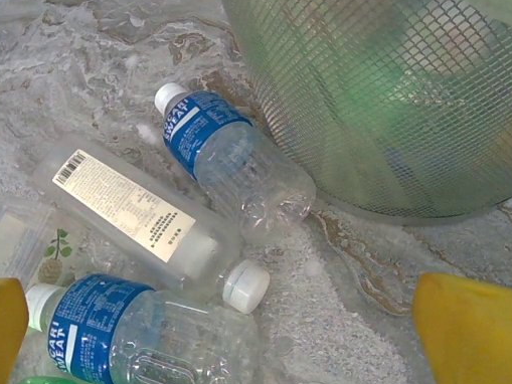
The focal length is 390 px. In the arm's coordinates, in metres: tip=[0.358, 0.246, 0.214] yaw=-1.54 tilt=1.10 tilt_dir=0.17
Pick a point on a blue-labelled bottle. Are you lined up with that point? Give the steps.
Blue-labelled bottle: pixel (253, 184)
Where the gripper would land if lowered vertically: (303, 380)
Offset right in the image ≈ -0.012 m
Offset up in the image ≈ 0.110 m
Image right, in the arm's axes = (cos(yaw), sin(yaw)) = (cos(-1.54), sin(-1.54)) = (0.031, -1.000)
Image up, in the arm's axes = (-sin(yaw), cos(yaw)) = (1.000, 0.031)
Move = offset right · image right + offset up · image up = -0.012 · (0.031, -1.000) + 0.110 · (1.000, 0.031) = (0.110, 0.015) m
Goal = tip + move = (0.358, 0.246) + (0.110, 0.015) = (0.468, 0.261) m
Distance to move = √(0.110² + 0.015²) = 0.111 m
Lined up (within 0.02 m)? 0.111 ≥ 0.02, so no
